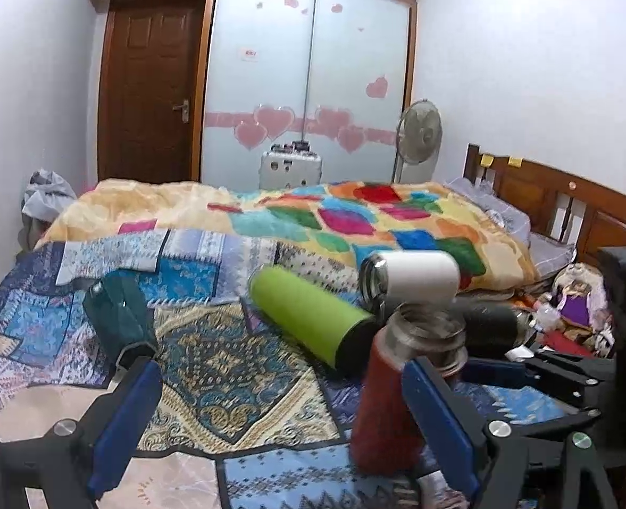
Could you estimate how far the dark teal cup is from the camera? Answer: Around 27.0cm
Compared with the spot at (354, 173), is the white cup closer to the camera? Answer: Yes
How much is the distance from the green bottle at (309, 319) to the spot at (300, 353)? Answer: Around 4.2cm
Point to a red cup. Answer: (389, 407)
